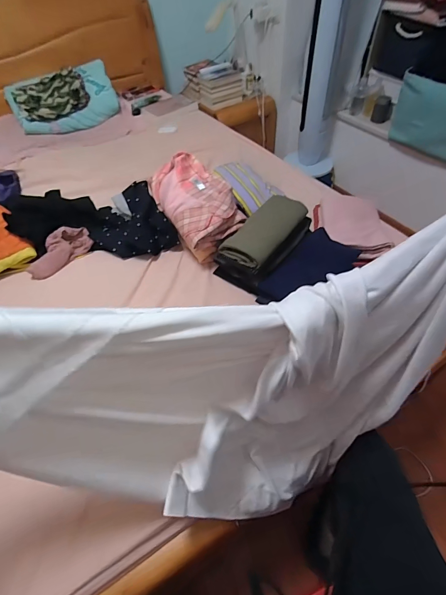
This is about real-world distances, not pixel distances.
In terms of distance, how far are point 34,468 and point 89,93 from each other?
5.776 feet

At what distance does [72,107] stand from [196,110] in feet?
2.013

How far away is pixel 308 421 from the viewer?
22.99 inches

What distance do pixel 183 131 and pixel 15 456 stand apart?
5.220 feet

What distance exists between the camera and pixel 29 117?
149.7 cm

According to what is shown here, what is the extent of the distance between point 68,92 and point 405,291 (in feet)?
5.881

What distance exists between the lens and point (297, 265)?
82.4 centimetres

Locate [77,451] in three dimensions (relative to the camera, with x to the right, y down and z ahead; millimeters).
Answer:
(-207, 218, 457)

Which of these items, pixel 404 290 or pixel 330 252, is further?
pixel 330 252

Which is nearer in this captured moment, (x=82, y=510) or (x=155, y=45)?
(x=82, y=510)

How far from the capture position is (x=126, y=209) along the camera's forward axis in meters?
1.051

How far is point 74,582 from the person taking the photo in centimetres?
53.2

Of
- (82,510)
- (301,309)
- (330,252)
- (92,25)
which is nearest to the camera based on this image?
(301,309)

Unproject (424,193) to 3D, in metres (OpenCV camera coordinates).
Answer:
(0.829, -0.426, 1.326)

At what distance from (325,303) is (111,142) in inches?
62.38

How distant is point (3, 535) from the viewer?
0.564 meters

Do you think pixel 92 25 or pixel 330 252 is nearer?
pixel 330 252

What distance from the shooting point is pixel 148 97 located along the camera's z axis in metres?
1.833

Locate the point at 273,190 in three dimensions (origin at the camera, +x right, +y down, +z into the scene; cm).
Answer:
(17.1, -36.1, 108.5)

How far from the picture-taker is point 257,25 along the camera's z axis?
5.970 feet

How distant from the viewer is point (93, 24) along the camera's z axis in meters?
1.697

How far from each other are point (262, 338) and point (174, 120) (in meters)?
1.577

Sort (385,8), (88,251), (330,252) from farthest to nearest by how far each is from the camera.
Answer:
(385,8), (88,251), (330,252)
